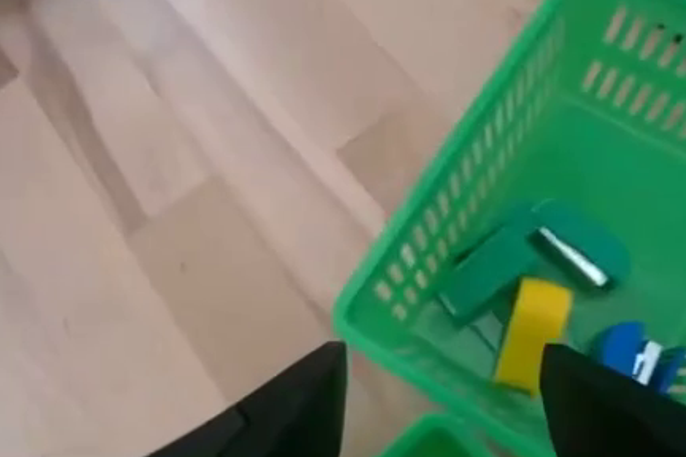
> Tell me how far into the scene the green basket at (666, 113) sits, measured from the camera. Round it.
20 cm
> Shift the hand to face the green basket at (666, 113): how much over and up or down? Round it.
Right 9 cm, up 5 cm
